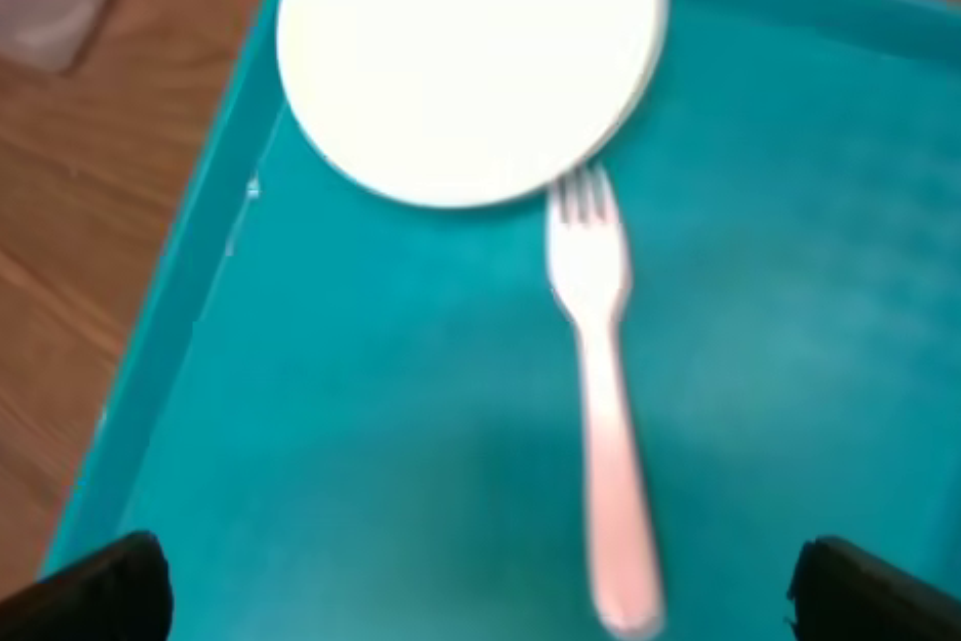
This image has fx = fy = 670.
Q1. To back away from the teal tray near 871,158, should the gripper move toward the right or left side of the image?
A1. Left.

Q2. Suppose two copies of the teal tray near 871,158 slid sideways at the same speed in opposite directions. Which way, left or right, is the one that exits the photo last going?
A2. Left.

